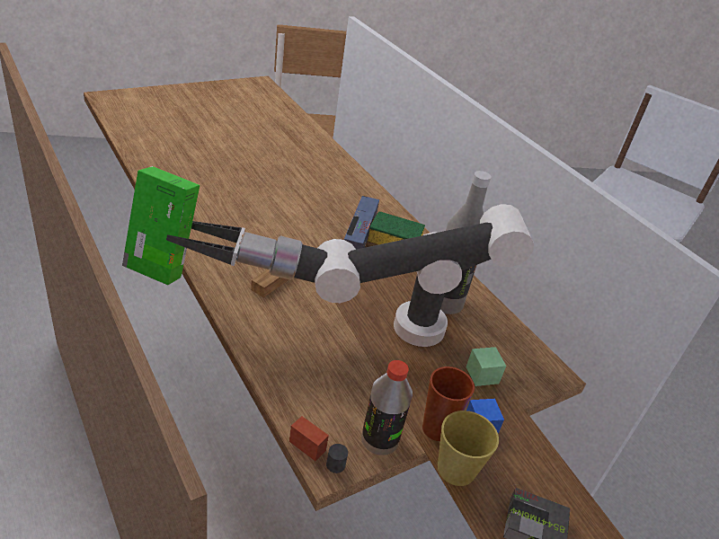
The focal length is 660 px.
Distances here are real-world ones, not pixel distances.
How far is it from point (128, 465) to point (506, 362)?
2.449 feet

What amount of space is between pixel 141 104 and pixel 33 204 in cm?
40.7

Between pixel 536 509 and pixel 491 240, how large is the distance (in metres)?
0.430

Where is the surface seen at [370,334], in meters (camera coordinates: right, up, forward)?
(0.021, -0.123, 1.252)

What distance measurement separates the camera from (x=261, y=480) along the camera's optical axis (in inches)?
80.14

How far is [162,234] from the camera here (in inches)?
42.35

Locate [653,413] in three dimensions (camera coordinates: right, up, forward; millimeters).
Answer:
(1110, -544, 2492)

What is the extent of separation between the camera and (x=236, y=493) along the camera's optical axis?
1.988 meters

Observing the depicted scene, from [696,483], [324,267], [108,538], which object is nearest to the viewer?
[324,267]

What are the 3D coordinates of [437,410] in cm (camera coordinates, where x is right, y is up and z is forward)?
(12.1, -21.9, 102.8)

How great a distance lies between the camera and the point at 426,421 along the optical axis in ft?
3.502

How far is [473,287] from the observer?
4.638ft

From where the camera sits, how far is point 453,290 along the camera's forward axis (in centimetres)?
129.2

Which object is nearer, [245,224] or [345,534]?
[245,224]

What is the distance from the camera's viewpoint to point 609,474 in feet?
7.347

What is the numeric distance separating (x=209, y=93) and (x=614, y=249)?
1.226 m

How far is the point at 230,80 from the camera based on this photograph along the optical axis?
2.062 metres

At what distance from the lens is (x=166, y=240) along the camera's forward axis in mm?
1065

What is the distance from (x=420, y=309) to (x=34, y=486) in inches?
54.36

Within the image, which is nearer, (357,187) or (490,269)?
(357,187)

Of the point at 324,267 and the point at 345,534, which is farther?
the point at 345,534

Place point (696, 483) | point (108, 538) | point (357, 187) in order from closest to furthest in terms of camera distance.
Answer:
point (357, 187) → point (108, 538) → point (696, 483)

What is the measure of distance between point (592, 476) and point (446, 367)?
33.42 inches
